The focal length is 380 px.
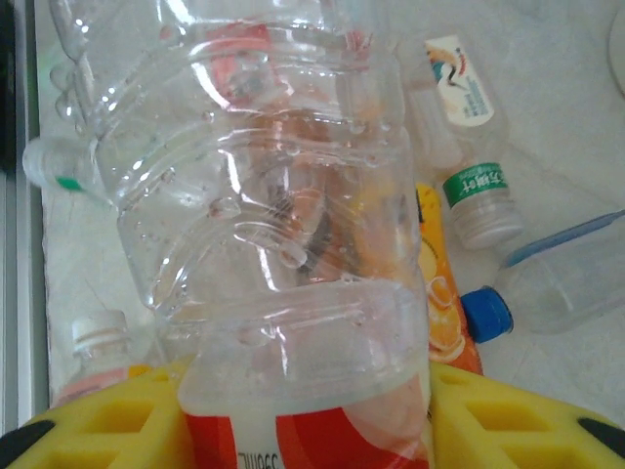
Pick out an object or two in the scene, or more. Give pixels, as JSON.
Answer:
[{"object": "clear ribbed bottle", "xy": [293, 244]}]

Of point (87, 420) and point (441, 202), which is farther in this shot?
point (441, 202)

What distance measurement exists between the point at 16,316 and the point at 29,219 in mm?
76

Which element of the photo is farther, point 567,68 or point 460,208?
point 567,68

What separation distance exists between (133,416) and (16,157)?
343mm

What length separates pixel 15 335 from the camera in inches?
10.46

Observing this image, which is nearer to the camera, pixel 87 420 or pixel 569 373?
pixel 87 420

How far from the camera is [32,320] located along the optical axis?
0.269m

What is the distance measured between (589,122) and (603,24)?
0.368ft

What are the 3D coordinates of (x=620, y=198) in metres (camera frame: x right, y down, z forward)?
(0.242, -0.029, 0.294)

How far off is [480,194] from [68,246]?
29.9 cm

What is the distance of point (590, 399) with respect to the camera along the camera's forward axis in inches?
9.72

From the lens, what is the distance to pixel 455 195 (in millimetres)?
258

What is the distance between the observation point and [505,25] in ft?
1.164

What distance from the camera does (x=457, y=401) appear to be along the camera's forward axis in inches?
2.70

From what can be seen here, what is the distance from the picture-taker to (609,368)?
0.830 feet

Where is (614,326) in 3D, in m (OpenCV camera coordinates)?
(0.211, 0.063, 0.262)

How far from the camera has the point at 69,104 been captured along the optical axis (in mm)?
285
